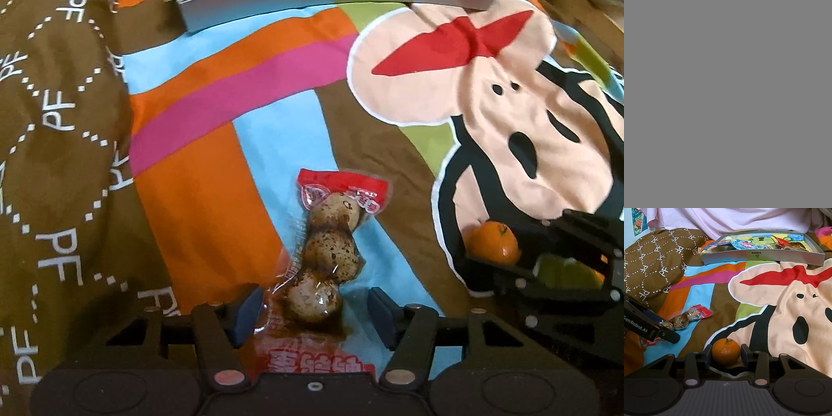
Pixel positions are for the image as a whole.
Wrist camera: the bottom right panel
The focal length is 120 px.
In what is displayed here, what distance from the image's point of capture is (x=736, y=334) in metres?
0.179

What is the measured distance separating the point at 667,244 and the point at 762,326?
0.426 meters

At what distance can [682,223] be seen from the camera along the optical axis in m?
0.435

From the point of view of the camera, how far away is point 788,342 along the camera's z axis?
0.478 ft

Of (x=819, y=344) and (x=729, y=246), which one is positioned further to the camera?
(x=729, y=246)

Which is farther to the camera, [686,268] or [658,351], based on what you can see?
[686,268]

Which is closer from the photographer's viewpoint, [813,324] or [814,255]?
[813,324]

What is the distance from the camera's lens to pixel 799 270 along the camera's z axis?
212 mm

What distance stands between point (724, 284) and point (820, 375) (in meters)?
0.241

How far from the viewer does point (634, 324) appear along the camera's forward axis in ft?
0.310

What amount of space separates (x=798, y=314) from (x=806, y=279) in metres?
0.095

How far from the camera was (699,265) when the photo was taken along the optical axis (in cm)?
36.4

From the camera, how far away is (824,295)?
17.1 cm

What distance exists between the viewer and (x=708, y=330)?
188 millimetres

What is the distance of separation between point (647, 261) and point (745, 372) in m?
0.443

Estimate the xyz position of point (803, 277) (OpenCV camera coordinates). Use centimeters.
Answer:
(15.6, -7.2, 20.2)

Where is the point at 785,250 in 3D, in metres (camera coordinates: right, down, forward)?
(0.136, -0.146, 0.229)
